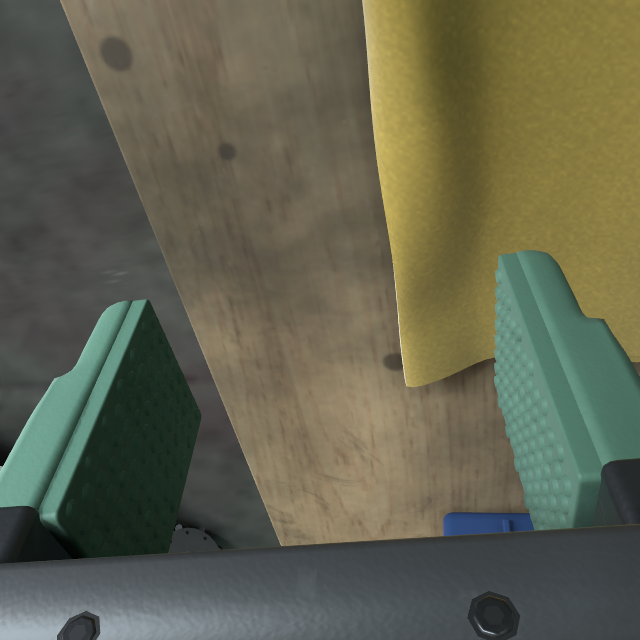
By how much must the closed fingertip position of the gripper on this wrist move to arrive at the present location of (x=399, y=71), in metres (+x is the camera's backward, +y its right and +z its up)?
(-0.056, 0.023, 0.084)

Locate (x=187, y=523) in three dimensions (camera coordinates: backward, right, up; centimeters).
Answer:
(-90.6, -20.4, -31.3)

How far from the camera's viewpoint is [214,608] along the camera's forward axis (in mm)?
62

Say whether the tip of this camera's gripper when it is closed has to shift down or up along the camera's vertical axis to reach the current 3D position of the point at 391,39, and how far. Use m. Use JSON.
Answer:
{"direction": "up", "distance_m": 0.092}

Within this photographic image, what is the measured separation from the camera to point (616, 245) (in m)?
0.230

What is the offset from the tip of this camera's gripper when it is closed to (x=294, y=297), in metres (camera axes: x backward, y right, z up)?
(-0.139, -0.014, 0.016)

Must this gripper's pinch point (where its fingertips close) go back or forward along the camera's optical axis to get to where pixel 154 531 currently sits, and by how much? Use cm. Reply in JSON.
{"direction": "back", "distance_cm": 1.7}

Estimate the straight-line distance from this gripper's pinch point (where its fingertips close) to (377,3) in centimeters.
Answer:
11.2

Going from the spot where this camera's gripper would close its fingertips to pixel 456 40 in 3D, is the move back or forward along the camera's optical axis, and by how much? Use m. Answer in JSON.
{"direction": "forward", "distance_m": 0.053}

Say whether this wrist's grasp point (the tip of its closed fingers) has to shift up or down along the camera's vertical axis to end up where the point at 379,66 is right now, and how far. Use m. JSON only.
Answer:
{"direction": "up", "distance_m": 0.087}

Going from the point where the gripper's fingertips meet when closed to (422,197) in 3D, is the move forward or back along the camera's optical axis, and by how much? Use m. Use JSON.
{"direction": "forward", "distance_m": 0.081}

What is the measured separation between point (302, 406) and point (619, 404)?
24.6 centimetres

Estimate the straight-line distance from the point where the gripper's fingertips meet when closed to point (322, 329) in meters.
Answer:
0.150

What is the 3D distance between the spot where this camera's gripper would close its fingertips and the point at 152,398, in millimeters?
40

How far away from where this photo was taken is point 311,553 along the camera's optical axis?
6.5 centimetres

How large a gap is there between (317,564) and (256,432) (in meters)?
0.279

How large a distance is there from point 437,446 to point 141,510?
0.796ft

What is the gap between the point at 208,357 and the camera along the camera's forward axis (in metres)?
0.303

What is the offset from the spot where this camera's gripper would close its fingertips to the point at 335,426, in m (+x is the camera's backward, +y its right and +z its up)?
(-0.195, 0.006, -0.054)

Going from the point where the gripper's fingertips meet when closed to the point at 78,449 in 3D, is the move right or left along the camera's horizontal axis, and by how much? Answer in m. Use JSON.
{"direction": "left", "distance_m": 0.041}
